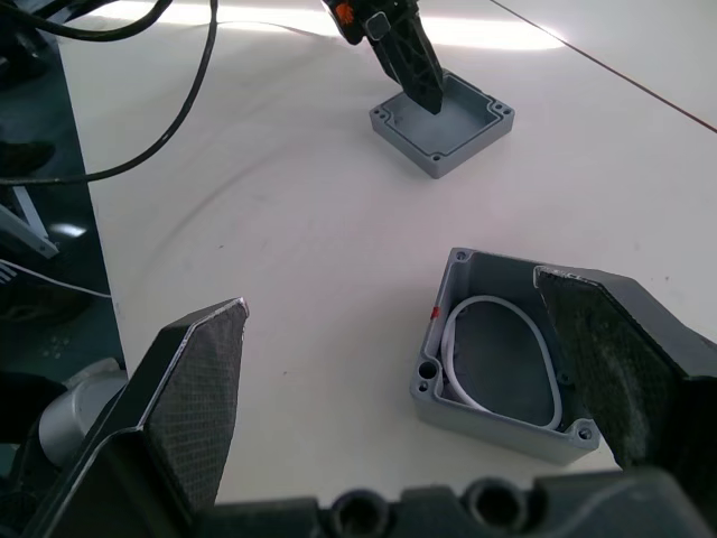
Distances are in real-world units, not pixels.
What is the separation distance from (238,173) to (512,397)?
24.9cm

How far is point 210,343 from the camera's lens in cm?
8.3

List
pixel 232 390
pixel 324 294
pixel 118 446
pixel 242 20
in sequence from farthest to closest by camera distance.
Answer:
pixel 242 20 → pixel 324 294 → pixel 232 390 → pixel 118 446

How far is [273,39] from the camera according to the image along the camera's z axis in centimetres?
43.3

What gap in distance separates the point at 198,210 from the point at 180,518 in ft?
0.929

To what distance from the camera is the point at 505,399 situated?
207mm

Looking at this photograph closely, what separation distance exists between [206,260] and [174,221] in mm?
49

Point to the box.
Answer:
(500,359)

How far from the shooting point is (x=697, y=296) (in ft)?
0.760

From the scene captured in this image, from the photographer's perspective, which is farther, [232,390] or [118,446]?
[232,390]

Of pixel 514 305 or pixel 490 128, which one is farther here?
pixel 490 128

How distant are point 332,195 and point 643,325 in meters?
0.258

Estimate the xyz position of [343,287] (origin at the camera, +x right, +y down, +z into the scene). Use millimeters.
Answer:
(-11, 9, 265)

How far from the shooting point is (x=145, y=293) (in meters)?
0.286

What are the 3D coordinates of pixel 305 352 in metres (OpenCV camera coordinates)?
(-0.031, 0.045, 0.244)

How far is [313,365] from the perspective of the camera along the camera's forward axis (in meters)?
0.238

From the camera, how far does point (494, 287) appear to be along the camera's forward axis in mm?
217

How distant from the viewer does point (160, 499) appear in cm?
6.4
